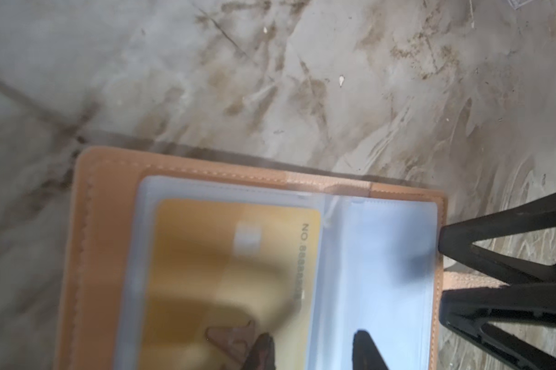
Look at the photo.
Q1. I'd like to know the vertical offset, gripper frame, from my fingers' line to the gold VIP card @ (232, 270). Reply in plain English.
A1. Should be 0.7 inches up.

Q2. Check: the gold VIP card @ (232, 270) lies to the left of the end effector?
A2. yes

